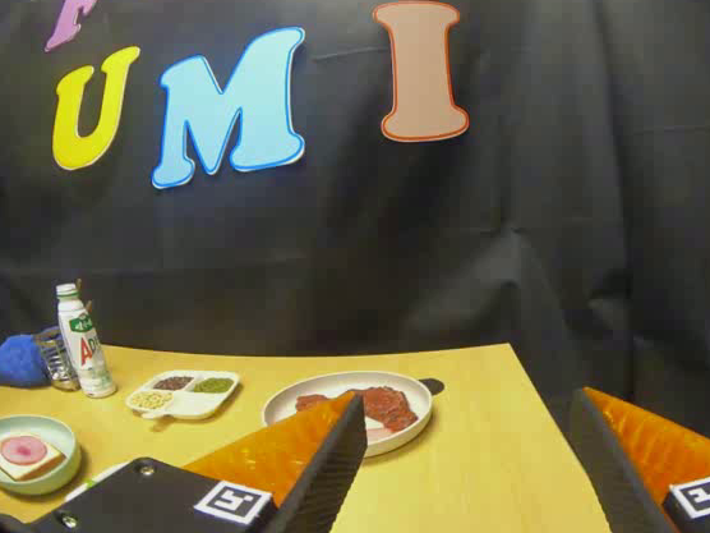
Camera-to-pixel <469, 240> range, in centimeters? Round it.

71 cm

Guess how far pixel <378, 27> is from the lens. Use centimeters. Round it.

66 cm

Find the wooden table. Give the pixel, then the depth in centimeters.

<460, 524>, 28 cm

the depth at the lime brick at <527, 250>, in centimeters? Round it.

not in this picture

